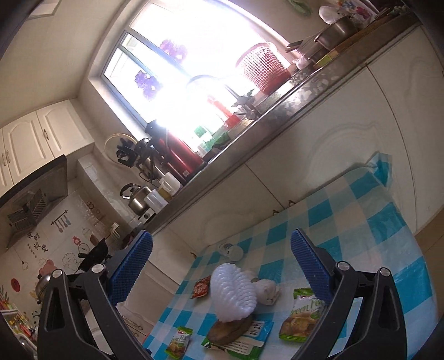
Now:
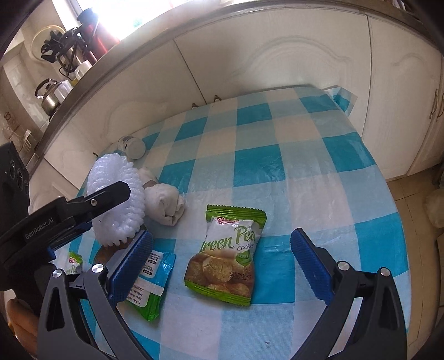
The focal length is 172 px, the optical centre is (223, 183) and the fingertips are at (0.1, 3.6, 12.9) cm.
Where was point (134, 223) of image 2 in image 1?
[254, 305]
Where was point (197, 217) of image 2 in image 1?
[288, 297]
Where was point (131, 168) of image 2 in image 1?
[241, 272]
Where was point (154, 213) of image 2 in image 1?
[260, 298]
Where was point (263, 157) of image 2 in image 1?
[328, 249]
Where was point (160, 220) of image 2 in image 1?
[264, 302]
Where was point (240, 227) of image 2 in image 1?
[313, 298]
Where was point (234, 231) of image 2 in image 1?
[309, 301]
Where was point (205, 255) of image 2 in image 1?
[292, 317]
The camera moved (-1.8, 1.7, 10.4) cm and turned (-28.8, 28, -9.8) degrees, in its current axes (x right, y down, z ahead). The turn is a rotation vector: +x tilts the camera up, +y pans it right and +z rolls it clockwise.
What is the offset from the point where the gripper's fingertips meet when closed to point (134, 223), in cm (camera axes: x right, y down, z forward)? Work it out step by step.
Match in image 1: (254, 305)
Lens distortion: too large to triangulate
Depth by eye ~ 13.9 cm
Right of the camera ~ -8.1 cm
Down from the camera ~ 3.7 cm
Offset = (right, down, depth) - fingertips = (-8.1, 3.7, 13.9) - (0.1, 3.6, 12.9) = (-8.2, 0.1, 1.0) cm
Between the fingers? no
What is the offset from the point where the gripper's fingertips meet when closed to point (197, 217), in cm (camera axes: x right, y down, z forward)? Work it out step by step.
Match in image 1: (288, 297)
Lens distortion: too large to triangulate
Depth by eye ~ 17.2 cm
Right of the camera = (x - centre x) * depth / focal length = (197 - 223) * 17.2 / 172 = -2.6 cm
Down from the camera = (y - centre y) * depth / focal length = (217 - 183) * 17.2 / 172 = 3.4 cm
Offset = (right, down, depth) - fingertips = (-2.6, 3.4, 17.2) - (0.1, 3.6, 12.9) = (-2.7, -0.2, 4.3) cm
Between the fingers? no
